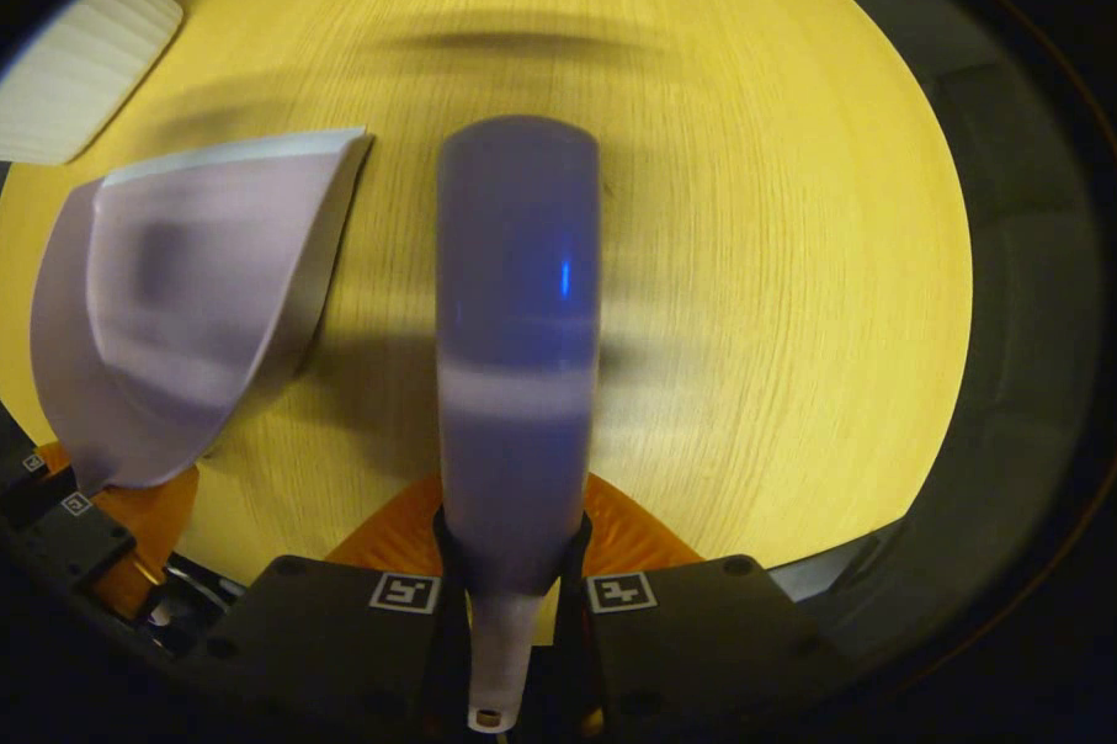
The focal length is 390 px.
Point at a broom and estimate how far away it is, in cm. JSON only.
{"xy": [519, 334], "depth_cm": 7.5}
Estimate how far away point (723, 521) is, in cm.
14.2
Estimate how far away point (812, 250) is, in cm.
12.2
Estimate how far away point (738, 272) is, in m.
0.126
